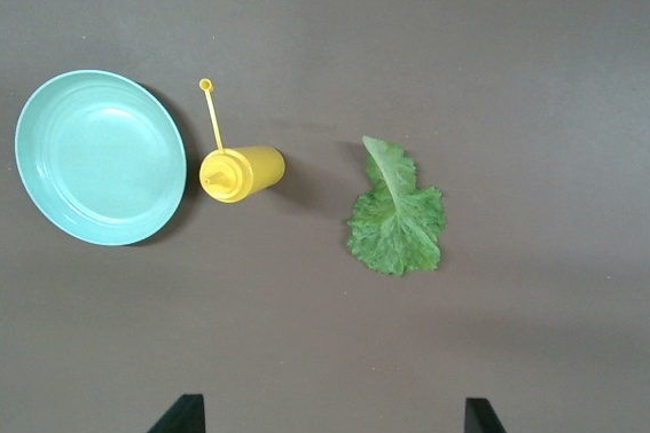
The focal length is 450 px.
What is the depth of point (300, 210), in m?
0.536
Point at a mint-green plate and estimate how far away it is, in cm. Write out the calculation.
Position in the image: (100, 158)
Opposite edges: (35, 91), (167, 223)
Apparent size = √((167 - 35)² + (223 - 91)²) = 187 px
Actual size ≈ 20.2 cm
Depth = focal length × actual size / apparent size = 450 × 20.2 / 187 = 48.6 cm
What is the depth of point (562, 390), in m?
0.577
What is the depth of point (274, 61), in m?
0.498
